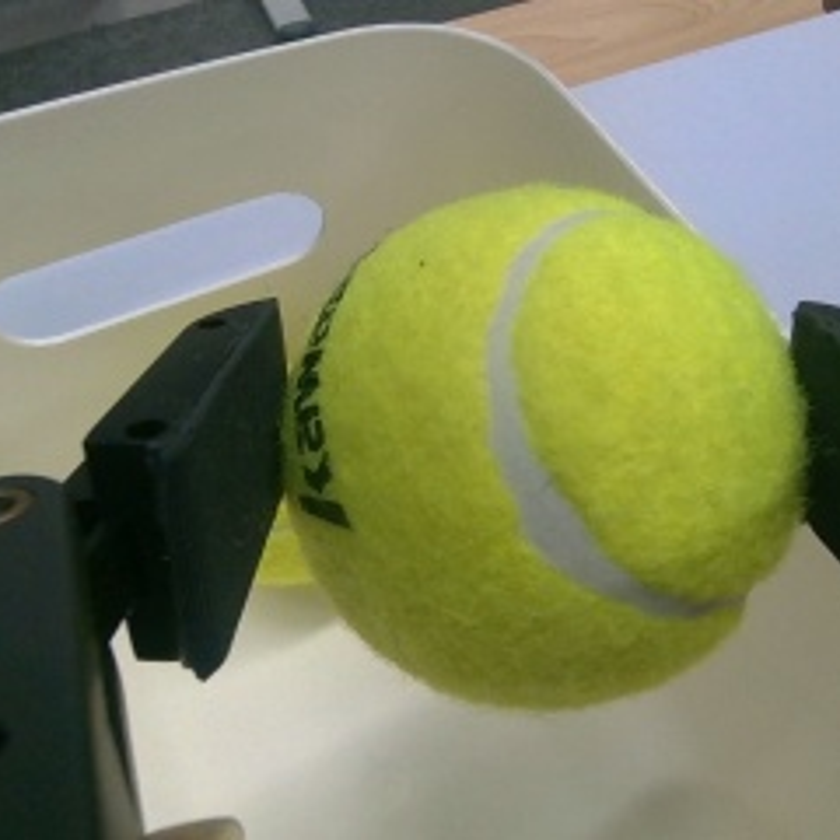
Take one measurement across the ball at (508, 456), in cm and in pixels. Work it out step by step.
True size ~ 6.7 cm
Opposite edges: (297, 515), (792, 378)
Size in the image = sqrt((792 - 297)**2 + (515 - 378)**2) = 514 px
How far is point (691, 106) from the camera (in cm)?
38.1
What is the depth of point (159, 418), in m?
0.078
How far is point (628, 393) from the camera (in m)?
0.083
